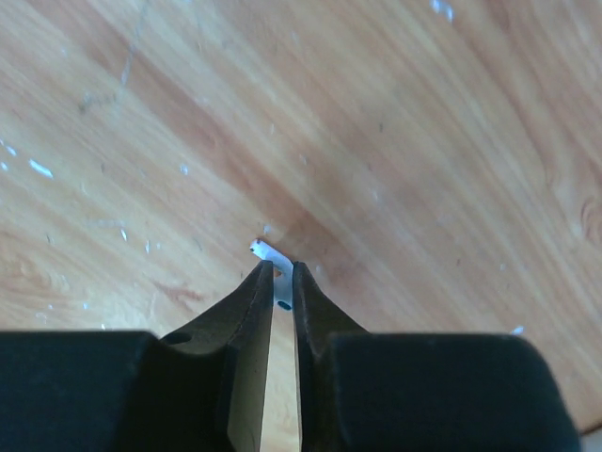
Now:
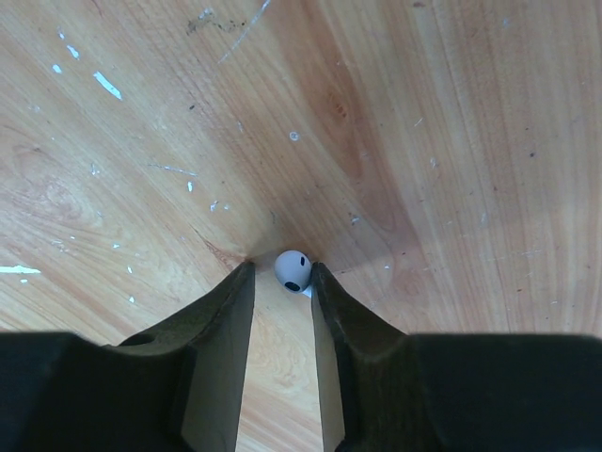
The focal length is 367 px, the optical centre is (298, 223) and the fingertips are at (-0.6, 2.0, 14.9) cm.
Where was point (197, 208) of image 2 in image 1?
[136, 252]
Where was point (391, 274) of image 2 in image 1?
[326, 275]
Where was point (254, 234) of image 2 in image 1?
[189, 264]
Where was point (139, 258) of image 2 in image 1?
[108, 313]
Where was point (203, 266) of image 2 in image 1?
[161, 308]
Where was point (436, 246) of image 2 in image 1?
[351, 235]
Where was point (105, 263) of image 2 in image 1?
[82, 324]
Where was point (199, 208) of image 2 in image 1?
[138, 252]
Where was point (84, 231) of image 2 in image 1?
[57, 297]
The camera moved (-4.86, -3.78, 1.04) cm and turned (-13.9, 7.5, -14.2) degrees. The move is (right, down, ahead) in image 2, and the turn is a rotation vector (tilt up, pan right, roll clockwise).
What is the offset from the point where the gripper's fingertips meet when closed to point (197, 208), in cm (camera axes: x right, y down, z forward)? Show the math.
Match in image 1: (136, 252)
Lens distortion: small
With the camera's turn undone = (136, 252) rotated by (13.9, -7.5, 14.2) degrees = (79, 111)
Parallax in x = 79 - 197 = -118 px
Pixels from centre = 79 - 298 = -219 px
Depth = (focal length × move right - pixels from centre × move ahead) / parallax = (367 × (-4.86) - (-219) × 1.04) / (-118) = (-1783.62 - (-227.76)) / (-118) = -1555.86 / (-118) = 13.2 cm
Right of the camera = (x - centre x) × depth / focal length = (197 - 298) × 13.2 / 367 = -3.6 cm
Down from the camera = (y - centre y) × depth / focal length = (208 - 223) × 13.2 / 367 = -0.5 cm
From the fingertips = (right, down, depth) - fingertips = (-3.6, -0.5, 13.2) - (-0.6, 2.0, 14.9) = (-3.0, -2.5, -1.7) cm
Is that point where the fingertips would close? no
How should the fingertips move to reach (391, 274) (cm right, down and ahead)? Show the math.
Match in image 1: (326, 275)
Lens distortion: small
With the camera's turn undone = (326, 275) rotated by (13.9, -7.5, 14.2) degrees = (276, 186)
Parallax in x = 276 - 391 = -115 px
Pixels from centre = 276 - 298 = -22 px
Depth = (focal length × move right - pixels from centre × move ahead) / parallax = (367 × (-4.86) - (-22) × 1.04) / (-115) = (-1783.62 - (-22.88)) / (-115) = -1760.74 / (-115) = 15.3 cm
Right of the camera = (x - centre x) × depth / focal length = (391 - 298) × 15.3 / 367 = 3.9 cm
Down from the camera = (y - centre y) × depth / focal length = (274 - 223) × 15.3 / 367 = 2.1 cm
From the fingertips = (right, down, depth) - fingertips = (3.9, 2.1, 15.3) - (-0.6, 2.0, 14.9) = (4.5, 0.1, 0.4) cm
Is that point where the fingertips would close? maybe
